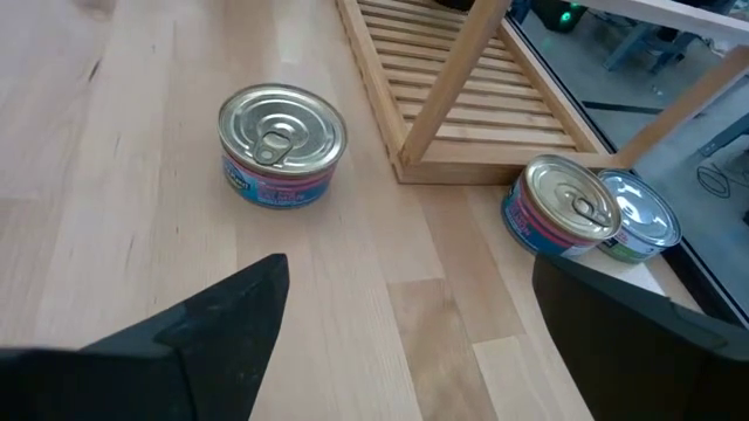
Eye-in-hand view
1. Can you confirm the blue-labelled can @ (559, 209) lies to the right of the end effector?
yes
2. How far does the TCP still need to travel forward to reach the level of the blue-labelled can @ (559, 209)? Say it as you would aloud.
one hundred seventy-three millimetres
